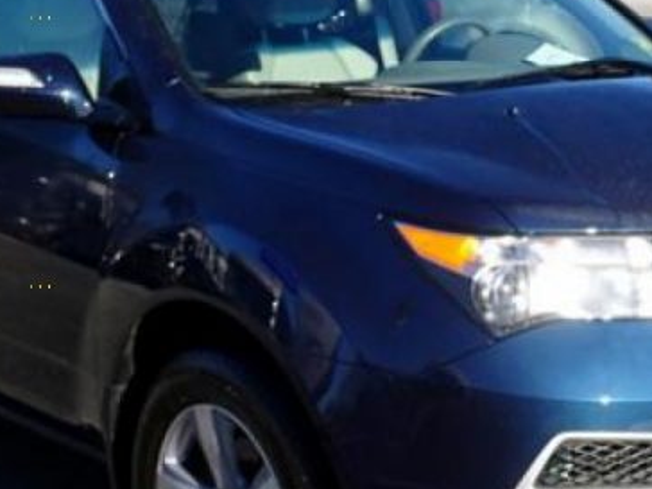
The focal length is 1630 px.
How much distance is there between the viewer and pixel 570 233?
3102mm

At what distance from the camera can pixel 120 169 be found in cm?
383

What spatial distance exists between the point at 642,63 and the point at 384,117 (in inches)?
42.6

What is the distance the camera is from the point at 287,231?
3.34 m

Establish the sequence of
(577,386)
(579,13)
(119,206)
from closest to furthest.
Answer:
(577,386)
(119,206)
(579,13)

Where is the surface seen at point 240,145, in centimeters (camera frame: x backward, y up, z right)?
(-358, 22, -19)

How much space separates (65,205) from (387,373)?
1.20m

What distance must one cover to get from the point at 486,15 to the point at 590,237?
5.14ft

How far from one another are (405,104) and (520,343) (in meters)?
0.96

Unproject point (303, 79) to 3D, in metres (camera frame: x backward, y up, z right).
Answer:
(-4.07, 0.41, -0.06)

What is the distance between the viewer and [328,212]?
3297 mm

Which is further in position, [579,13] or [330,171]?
[579,13]

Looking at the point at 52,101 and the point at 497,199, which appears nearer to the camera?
the point at 497,199

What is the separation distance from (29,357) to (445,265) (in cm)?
152

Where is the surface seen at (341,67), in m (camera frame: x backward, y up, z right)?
(-4.18, 0.46, 0.04)

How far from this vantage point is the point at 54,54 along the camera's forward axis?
4114 mm

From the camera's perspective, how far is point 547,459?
3.02m

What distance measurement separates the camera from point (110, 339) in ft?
12.6

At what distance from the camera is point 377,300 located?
10.3 feet

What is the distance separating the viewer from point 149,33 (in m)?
3.99

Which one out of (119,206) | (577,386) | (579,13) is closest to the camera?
(577,386)

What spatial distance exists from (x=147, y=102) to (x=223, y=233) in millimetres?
540
